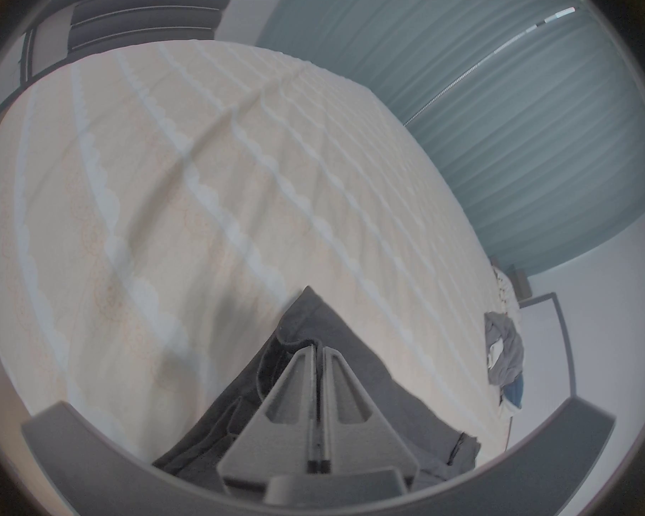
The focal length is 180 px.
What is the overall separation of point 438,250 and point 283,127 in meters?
0.382

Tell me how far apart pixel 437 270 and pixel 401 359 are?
21.4cm

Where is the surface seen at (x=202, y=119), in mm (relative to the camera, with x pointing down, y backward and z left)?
(-148, -143, 126)

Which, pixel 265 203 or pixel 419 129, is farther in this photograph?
pixel 419 129

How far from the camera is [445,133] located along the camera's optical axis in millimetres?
994

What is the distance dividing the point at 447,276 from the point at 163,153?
1.608ft

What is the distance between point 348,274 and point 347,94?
0.638 m

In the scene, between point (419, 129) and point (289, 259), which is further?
point (419, 129)

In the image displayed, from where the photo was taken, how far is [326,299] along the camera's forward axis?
0.524 ft

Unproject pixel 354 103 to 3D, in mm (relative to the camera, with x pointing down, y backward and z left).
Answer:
(-481, -468, -105)

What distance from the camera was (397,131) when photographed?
2.082 feet

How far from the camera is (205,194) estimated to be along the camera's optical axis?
0.411 feet

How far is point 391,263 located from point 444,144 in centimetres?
138.8

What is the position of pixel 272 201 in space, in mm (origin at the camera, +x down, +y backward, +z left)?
(-52, -162, 46)

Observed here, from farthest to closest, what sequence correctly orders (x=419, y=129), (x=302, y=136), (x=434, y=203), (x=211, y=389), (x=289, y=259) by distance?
(x=419, y=129) > (x=434, y=203) > (x=302, y=136) > (x=289, y=259) > (x=211, y=389)

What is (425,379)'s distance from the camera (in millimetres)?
203

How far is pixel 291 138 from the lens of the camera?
214 mm

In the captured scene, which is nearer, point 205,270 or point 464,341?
point 205,270

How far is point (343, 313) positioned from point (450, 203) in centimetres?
82.6

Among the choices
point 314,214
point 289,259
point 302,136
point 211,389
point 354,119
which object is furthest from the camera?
point 354,119

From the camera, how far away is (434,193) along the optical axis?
565 millimetres

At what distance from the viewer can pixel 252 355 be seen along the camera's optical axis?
110 mm

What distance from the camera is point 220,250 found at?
120 mm
